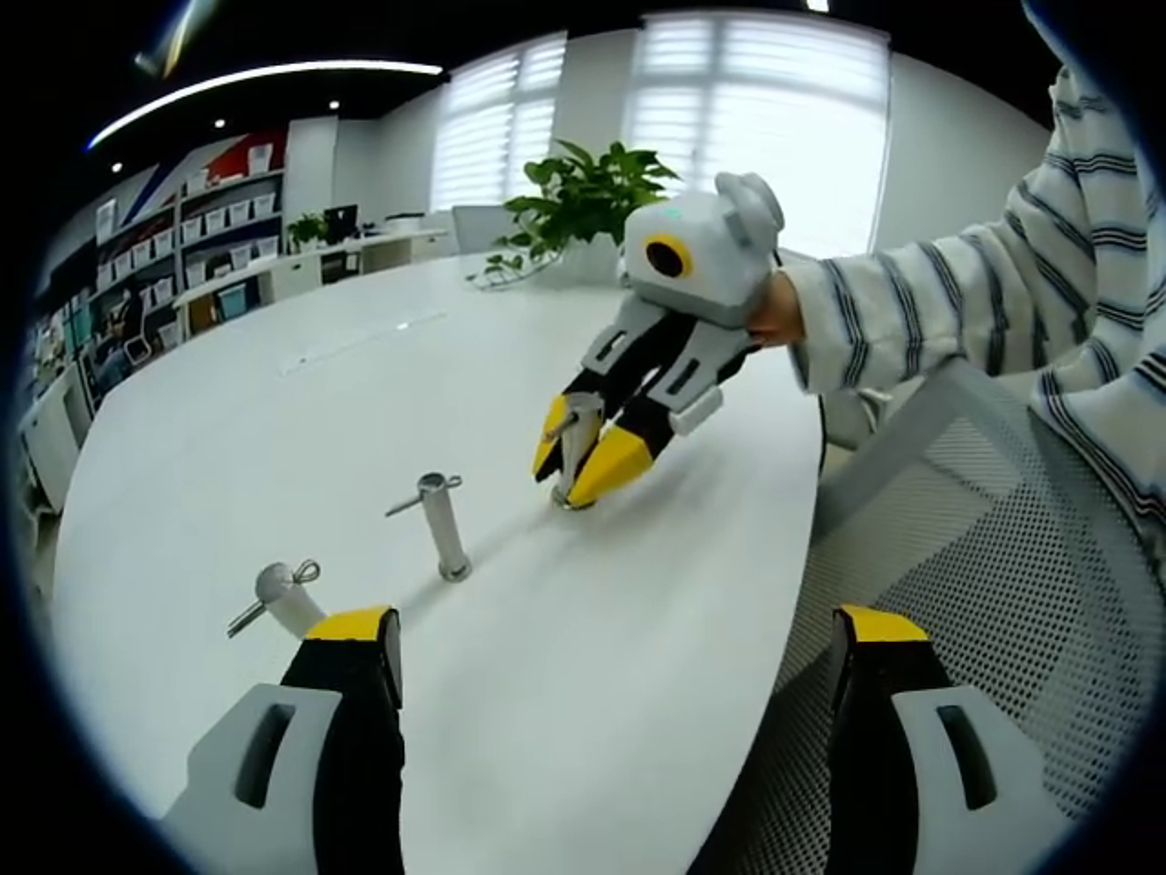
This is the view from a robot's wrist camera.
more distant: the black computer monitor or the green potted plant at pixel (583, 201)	The black computer monitor.
